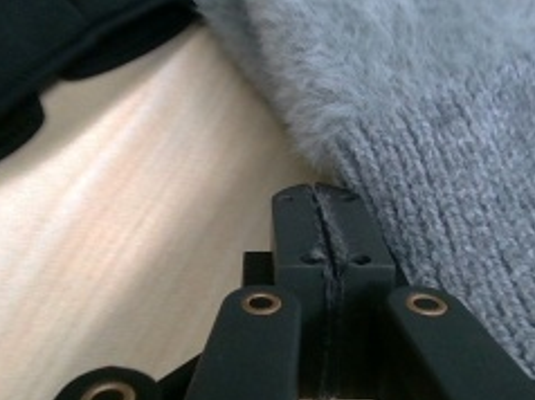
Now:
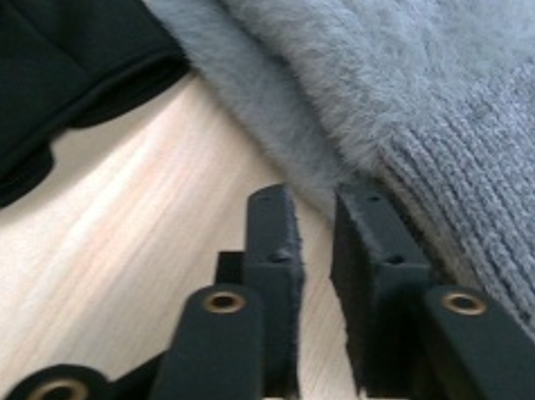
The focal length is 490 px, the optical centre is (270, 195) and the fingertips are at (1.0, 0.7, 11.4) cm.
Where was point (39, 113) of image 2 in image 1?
[27, 58]
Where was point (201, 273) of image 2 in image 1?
[212, 245]
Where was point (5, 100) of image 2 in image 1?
out of view
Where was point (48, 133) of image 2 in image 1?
[37, 84]
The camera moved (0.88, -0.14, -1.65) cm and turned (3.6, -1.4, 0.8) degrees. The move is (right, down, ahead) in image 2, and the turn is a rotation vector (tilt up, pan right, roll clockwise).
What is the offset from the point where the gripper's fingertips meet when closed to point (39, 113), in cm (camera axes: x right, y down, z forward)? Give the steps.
Same point in image 1: (27, 58)
Lens distortion: small
Corrected for the turn = (27, 58) rotated by (-3.6, 1.4, -0.8) degrees = (44, 95)
Parallax in y = 95 − 113 = -18 px
Pixels from centre = 95 − 195 = -100 px
Depth = (focal length × move down − pixels from centre × move ahead) ÷ parallax = (490 × (-0.14) − (-100) × (-1.65)) ÷ (-18) = (-68.6 − 165) ÷ (-18) = -233.6 ÷ (-18) = 13.0 cm
Right of the camera = (x − centre x) × depth ÷ focal length = (39 − 270) × 13.0 ÷ 490 = -6.1 cm
Down from the camera = (y − centre y) × depth ÷ focal length = (113 − 195) × 13.0 ÷ 490 = -2.2 cm
Offset = (right, down, depth) − fingertips = (-6.1, -2.2, 13.0) − (1.0, 0.7, 11.4) = (-7.1, -2.9, 1.6) cm
Between the fingers? no
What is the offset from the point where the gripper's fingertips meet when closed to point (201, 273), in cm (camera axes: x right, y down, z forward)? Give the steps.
Same point in image 1: (212, 245)
Lens distortion: small
Corrected for the turn = (212, 245) rotated by (-3.6, 1.4, -0.8) degrees = (225, 277)
Parallax in x = 225 − 201 = 24 px
Pixels from centre = 225 − 270 = -45 px
Depth = (focal length × move right − pixels from centre × move ahead) ÷ parallax = (490 × 0.88 − (-45) × (-1.65)) ÷ 24 = (431.2 − 74.25) ÷ 24 = 356.95 ÷ 24 = 14.9 cm
Right of the camera = (x − centre x) × depth ÷ focal length = (201 − 270) × 14.9 ÷ 490 = -2.1 cm
Down from the camera = (y − centre y) × depth ÷ focal length = (273 − 195) × 14.9 ÷ 490 = 2.4 cm
Offset = (right, down, depth) − fingertips = (-2.1, 2.4, 14.9) − (1.0, 0.7, 11.4) = (-3.1, 1.7, 3.5) cm
Between the fingers? no
